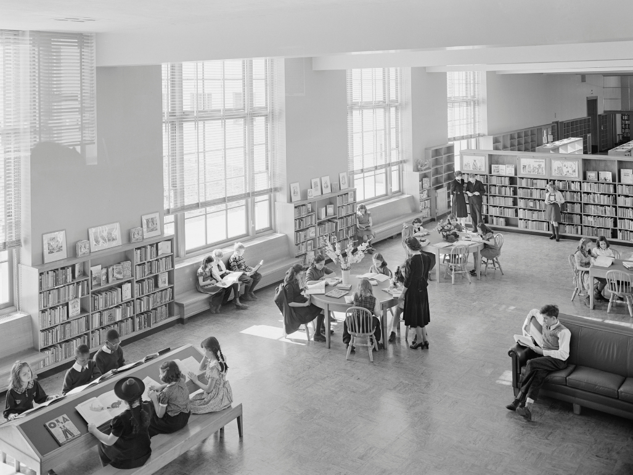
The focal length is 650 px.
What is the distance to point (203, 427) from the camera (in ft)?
19.3

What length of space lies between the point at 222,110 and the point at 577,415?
6.99 m

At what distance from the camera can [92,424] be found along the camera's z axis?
17.5 feet

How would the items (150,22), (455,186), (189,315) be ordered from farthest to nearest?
(455,186) > (189,315) > (150,22)

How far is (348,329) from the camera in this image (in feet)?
27.0

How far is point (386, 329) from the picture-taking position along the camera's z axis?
340 inches

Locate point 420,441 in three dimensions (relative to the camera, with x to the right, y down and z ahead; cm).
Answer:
(100, 197, 632)

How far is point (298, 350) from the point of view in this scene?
28.5 feet

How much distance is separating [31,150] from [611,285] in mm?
8257

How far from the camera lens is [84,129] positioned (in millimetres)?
8412

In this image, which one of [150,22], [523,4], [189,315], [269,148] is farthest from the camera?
[269,148]

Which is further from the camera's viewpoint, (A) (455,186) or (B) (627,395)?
(A) (455,186)

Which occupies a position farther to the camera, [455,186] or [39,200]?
[455,186]

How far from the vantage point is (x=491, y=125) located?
19705mm

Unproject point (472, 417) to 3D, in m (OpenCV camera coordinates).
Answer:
(1.61, 1.86, 6.78)

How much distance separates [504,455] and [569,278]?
6.39 metres

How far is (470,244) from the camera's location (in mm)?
11728

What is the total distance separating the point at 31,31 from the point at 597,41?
6.15 metres

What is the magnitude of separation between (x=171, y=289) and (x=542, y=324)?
5320mm

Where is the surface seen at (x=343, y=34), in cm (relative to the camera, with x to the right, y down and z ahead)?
(27, -201, 649)

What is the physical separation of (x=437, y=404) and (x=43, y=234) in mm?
5110

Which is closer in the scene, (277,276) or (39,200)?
(39,200)

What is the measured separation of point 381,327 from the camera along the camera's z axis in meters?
8.66
